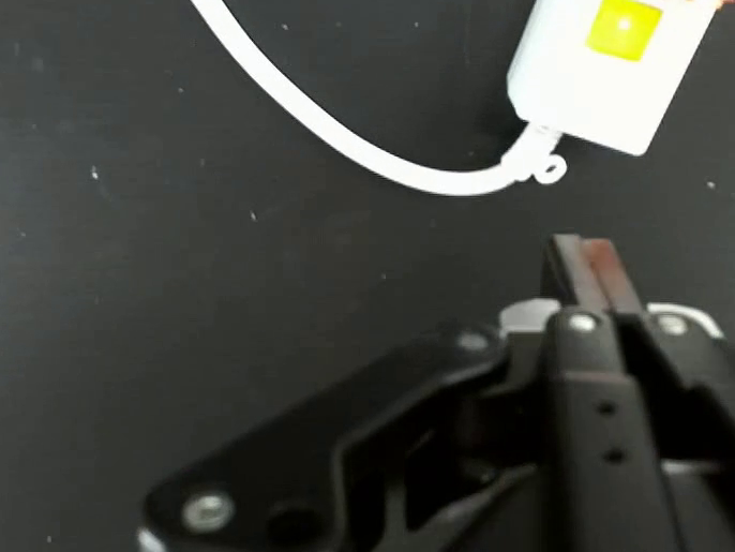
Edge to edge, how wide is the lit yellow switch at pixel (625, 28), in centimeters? 2.0 centimeters
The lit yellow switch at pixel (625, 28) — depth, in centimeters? 26.1 centimeters
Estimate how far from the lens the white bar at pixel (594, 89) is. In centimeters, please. 27.1 centimeters
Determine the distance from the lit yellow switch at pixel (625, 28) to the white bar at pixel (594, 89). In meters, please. 0.023 meters
